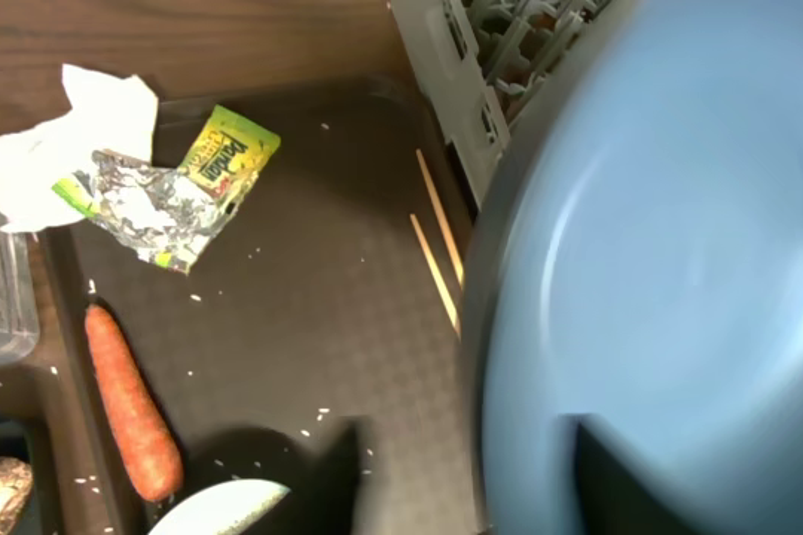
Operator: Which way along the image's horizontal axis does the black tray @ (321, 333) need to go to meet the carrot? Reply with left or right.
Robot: left
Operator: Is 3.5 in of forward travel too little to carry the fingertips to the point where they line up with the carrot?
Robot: yes
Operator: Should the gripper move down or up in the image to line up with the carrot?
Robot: down
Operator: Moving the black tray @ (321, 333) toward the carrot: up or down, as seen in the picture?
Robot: down
